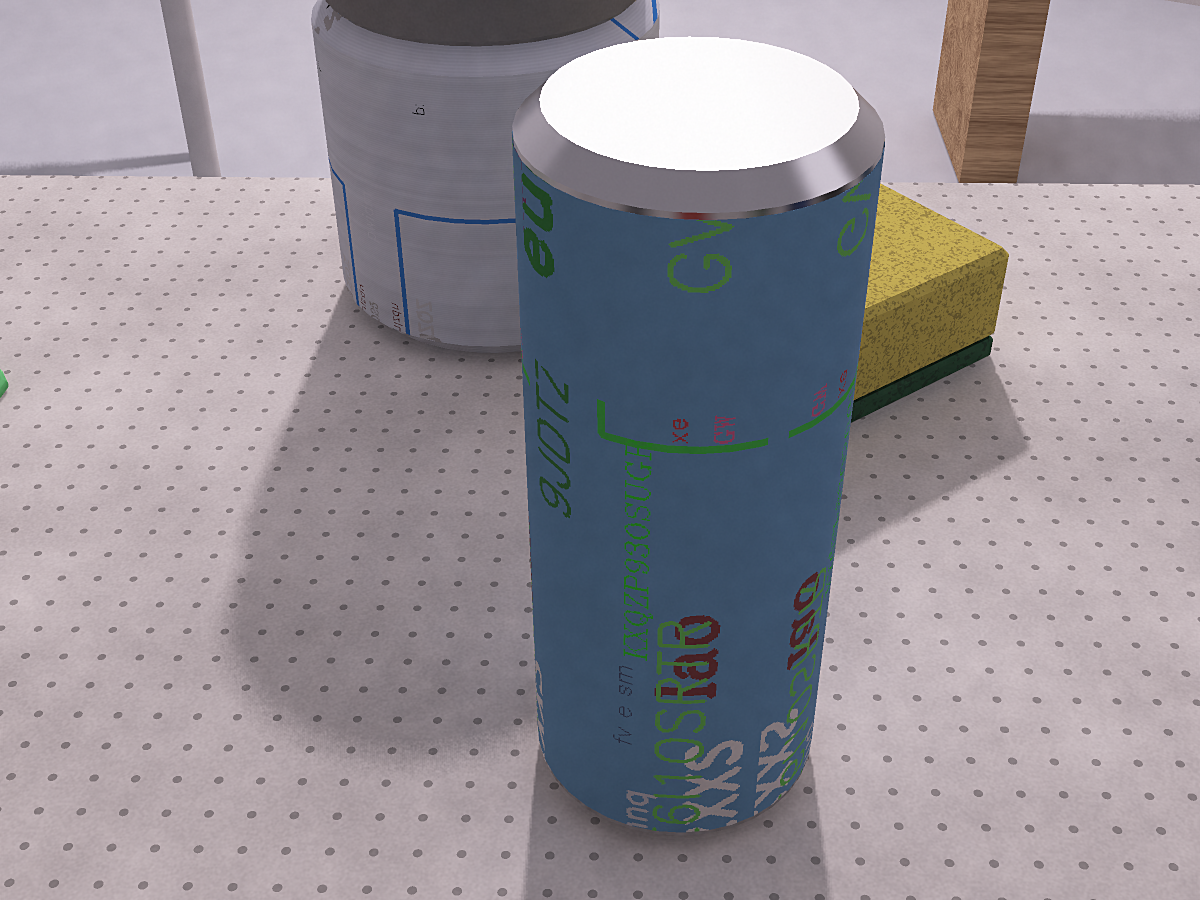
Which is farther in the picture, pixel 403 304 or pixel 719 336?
pixel 403 304

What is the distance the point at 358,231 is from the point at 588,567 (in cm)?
18.2

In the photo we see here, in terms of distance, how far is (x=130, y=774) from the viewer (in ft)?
0.929

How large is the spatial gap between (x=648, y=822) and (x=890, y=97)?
6.285 ft

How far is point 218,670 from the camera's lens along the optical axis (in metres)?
0.305

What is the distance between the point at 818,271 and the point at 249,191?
313mm

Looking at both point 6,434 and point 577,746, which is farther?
point 6,434

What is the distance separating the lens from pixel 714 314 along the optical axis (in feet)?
0.653

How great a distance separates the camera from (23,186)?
47.7cm

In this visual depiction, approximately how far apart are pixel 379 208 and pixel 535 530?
157mm

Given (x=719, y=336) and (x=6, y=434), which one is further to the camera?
(x=6, y=434)

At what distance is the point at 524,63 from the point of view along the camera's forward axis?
346 mm

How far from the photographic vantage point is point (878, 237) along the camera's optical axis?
1.250ft

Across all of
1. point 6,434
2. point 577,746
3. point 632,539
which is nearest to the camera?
point 632,539

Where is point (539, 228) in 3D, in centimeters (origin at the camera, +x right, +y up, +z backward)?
(-0.8, 3.1, -20.5)

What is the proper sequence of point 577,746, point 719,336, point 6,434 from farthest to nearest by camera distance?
point 6,434
point 577,746
point 719,336

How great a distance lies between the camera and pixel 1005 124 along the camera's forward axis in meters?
1.790

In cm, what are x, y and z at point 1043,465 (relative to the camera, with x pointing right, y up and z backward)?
(10.8, -0.4, -35.8)

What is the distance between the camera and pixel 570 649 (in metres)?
0.249

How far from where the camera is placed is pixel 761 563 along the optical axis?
229mm

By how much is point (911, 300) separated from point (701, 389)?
0.552 feet

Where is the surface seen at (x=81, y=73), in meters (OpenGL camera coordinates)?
(-0.750, 0.544, -2.131)

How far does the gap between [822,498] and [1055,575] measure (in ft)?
0.388
